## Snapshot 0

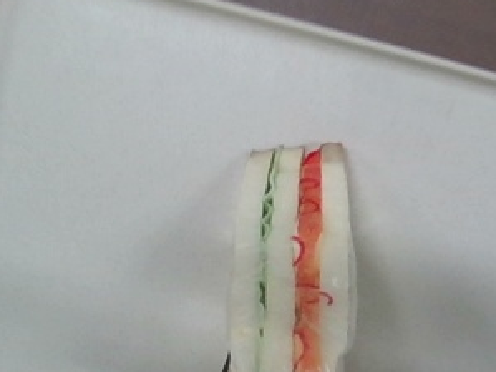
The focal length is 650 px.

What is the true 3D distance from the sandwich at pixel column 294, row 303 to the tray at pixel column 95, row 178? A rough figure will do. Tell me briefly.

Estimated: 0.13 m.

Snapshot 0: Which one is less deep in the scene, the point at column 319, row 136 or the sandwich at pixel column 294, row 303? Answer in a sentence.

The sandwich at pixel column 294, row 303 is the nearer one.

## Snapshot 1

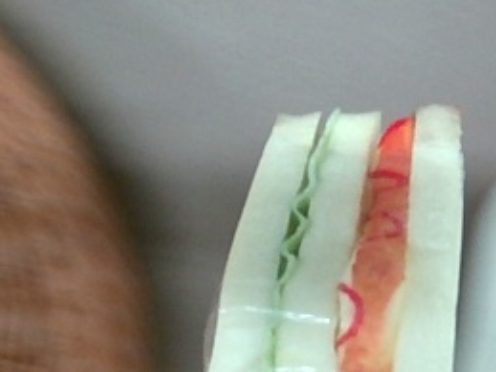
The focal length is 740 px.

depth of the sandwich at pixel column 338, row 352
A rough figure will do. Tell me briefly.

Maybe 0.15 m.

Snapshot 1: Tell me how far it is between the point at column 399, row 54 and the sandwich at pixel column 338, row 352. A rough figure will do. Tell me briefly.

Somewhere around 0.15 m.

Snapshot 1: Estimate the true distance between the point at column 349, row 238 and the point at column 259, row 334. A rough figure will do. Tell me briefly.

Close to 0.03 m.

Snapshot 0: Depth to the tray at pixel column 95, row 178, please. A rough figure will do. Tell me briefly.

Roughly 0.33 m from the viewpoint.

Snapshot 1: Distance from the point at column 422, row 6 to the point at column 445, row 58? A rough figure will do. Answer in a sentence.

I get 0.02 m.

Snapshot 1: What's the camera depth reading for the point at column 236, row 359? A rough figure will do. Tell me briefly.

Maybe 0.15 m.

